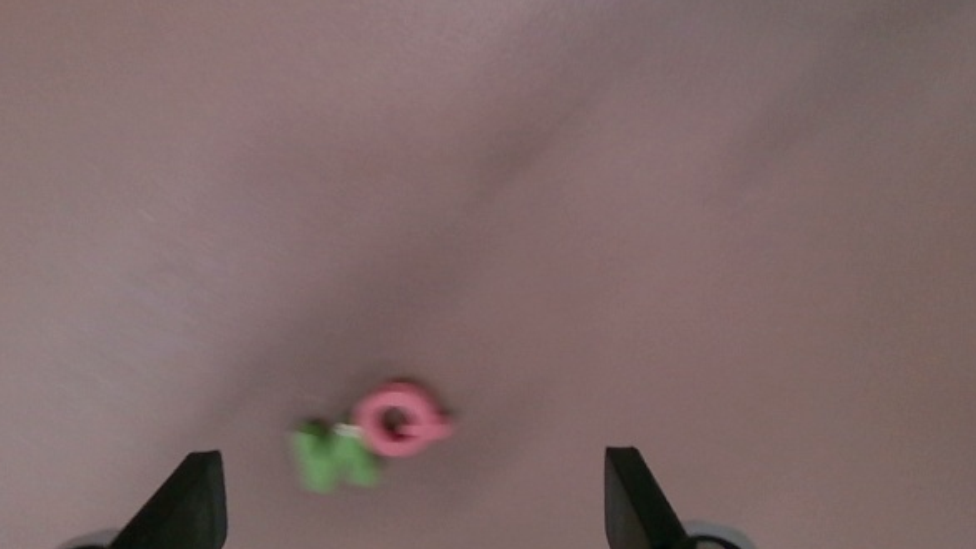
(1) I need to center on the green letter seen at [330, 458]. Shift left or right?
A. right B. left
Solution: B. left
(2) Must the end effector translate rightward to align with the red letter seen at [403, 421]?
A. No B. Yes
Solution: A. No
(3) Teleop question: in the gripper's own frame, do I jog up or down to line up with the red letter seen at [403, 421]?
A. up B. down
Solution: B. down
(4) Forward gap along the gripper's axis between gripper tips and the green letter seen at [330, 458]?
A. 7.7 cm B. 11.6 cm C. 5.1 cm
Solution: B. 11.6 cm
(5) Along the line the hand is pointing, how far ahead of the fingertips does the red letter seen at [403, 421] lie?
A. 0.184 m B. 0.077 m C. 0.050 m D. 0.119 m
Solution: D. 0.119 m
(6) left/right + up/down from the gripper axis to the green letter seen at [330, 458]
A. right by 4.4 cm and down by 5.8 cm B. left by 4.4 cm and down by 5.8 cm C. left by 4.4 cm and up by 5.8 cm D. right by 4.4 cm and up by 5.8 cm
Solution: B. left by 4.4 cm and down by 5.8 cm
